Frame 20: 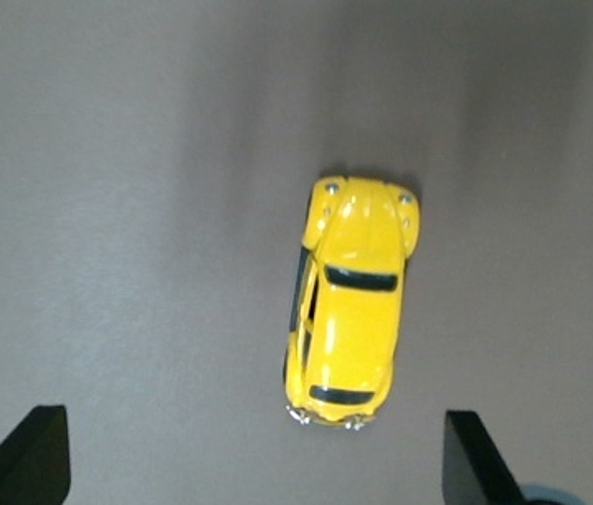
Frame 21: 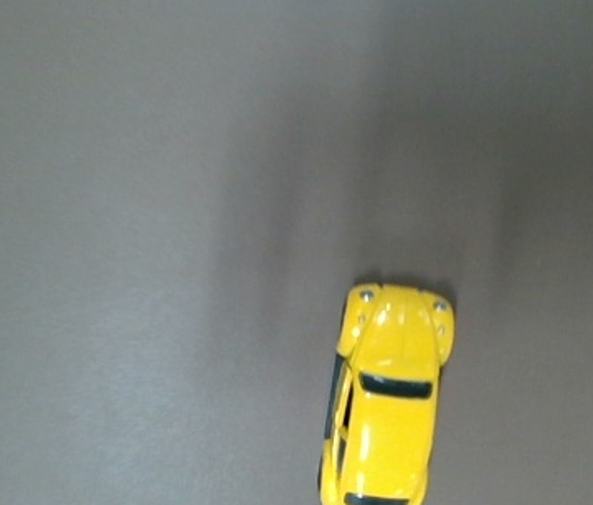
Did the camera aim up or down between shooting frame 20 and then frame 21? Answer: Up
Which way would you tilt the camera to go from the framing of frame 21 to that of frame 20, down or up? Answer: Down
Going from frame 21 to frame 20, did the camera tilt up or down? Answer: Down
